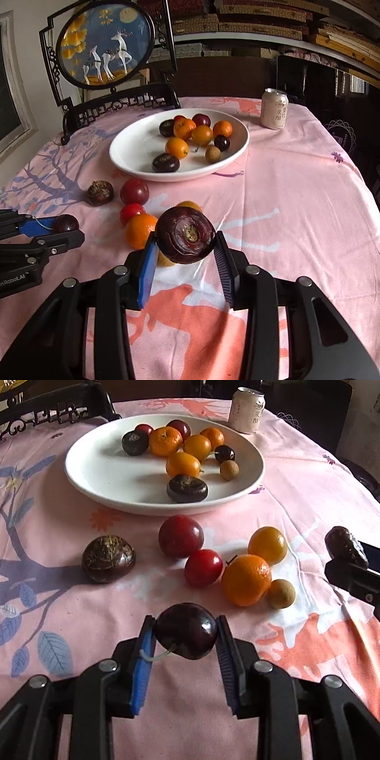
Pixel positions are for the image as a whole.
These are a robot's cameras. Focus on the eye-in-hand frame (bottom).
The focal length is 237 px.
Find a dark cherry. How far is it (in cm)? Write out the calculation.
Location: (186, 637)
Endpoints: (158, 616), (215, 642)
Apparent span = √((215 - 158)² + (642 - 616)²) = 63 px
Physical span ≈ 3.0 cm
Distance = focal length × physical span / apparent span = 237 × 3.0 / 63 = 11.3 cm
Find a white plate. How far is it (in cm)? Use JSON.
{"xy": [92, 471], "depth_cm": 27.1}
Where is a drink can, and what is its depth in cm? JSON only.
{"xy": [247, 415], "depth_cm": 38.2}
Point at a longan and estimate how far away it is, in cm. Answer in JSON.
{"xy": [281, 593], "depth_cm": 17.7}
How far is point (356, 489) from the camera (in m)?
0.33
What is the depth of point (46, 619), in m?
0.16
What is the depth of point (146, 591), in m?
0.19
